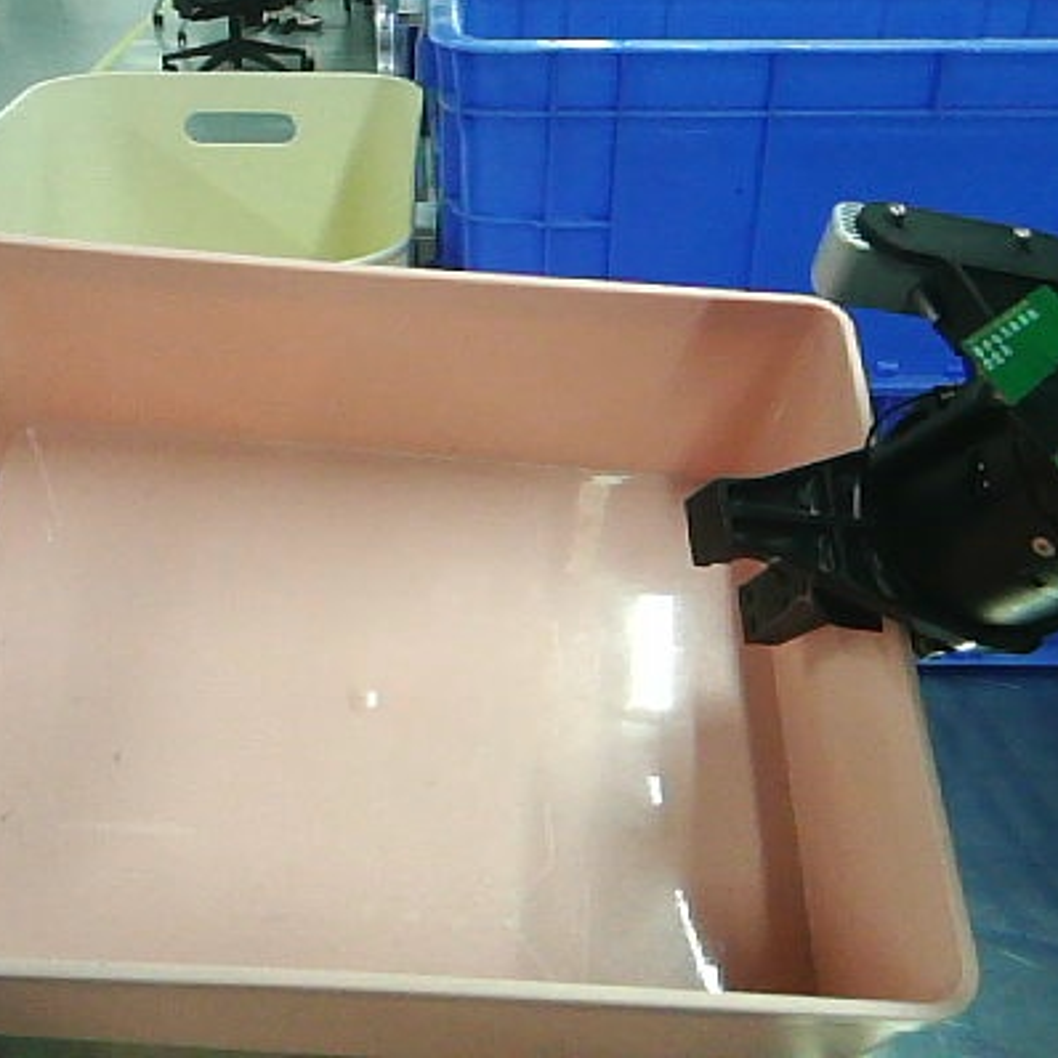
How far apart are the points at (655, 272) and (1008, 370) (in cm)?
28.0
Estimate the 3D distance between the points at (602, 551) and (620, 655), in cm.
4.6
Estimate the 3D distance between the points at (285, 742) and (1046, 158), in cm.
40.9
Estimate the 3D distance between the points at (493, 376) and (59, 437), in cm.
17.5
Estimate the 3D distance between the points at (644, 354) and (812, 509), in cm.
12.7
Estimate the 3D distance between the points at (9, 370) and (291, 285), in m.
0.12
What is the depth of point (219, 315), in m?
0.47
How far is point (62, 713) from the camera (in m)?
0.45
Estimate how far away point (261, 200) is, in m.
0.92
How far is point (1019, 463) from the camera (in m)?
0.33
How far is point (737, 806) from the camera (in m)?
0.44
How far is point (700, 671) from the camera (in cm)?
47.6
